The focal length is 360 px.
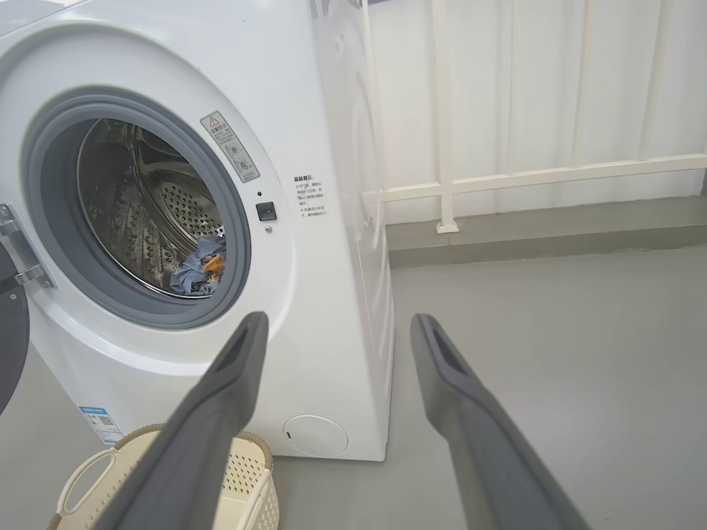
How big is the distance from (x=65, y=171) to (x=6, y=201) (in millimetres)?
94

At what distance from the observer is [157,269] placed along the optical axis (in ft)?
2.032

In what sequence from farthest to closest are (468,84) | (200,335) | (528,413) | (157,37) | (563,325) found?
(468,84), (563,325), (528,413), (200,335), (157,37)

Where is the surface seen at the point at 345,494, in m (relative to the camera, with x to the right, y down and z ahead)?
(-0.013, 0.336, 0.523)

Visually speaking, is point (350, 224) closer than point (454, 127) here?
Yes

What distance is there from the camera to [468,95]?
1025 millimetres

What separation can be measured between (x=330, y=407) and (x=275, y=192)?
0.307 metres

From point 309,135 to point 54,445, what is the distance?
837 millimetres

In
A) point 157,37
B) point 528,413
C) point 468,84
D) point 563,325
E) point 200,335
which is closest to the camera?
point 157,37

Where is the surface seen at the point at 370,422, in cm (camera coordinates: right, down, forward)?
(2.2, 22.0, 50.6)

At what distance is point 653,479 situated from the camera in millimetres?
482

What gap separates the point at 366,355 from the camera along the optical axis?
1.519 feet

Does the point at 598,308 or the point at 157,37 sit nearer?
the point at 157,37

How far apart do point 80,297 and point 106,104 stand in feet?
0.972

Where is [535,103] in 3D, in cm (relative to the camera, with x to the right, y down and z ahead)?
(49.9, -44.7, 101.6)

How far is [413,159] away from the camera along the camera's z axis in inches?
44.17

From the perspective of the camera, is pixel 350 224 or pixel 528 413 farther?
pixel 528 413

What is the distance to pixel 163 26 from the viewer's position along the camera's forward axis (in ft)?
1.060

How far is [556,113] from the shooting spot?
40.25 inches

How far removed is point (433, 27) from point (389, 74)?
155 mm

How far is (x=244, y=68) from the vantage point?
331mm

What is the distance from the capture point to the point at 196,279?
0.573 m

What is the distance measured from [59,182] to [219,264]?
24.1 centimetres
